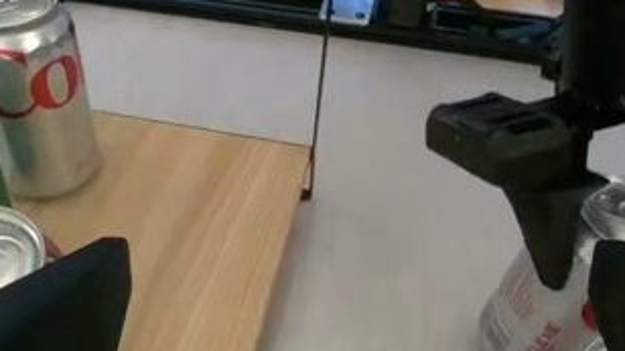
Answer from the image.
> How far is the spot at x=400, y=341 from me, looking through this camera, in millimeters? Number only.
400
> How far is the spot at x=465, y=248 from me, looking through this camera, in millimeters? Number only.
460
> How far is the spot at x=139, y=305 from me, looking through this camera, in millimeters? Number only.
346
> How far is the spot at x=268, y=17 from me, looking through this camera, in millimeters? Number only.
659
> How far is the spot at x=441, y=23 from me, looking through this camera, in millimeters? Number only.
667
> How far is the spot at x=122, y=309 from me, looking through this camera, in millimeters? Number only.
105
